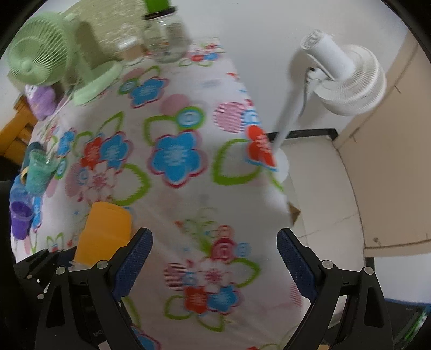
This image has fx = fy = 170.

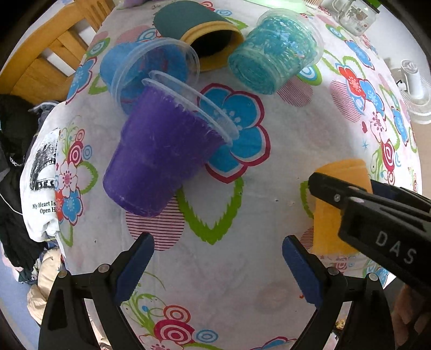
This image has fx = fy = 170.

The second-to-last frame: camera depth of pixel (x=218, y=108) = 0.244 metres.
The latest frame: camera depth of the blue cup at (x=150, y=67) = 0.089 metres.
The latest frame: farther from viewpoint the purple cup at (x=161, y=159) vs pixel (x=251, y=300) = Pixel (x=251, y=300).
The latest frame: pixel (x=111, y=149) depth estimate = 0.140 metres.
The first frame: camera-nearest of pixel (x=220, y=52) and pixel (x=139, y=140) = Pixel (x=139, y=140).
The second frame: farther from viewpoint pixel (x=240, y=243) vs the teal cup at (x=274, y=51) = Pixel (x=240, y=243).
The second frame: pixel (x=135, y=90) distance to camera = 0.086 metres.
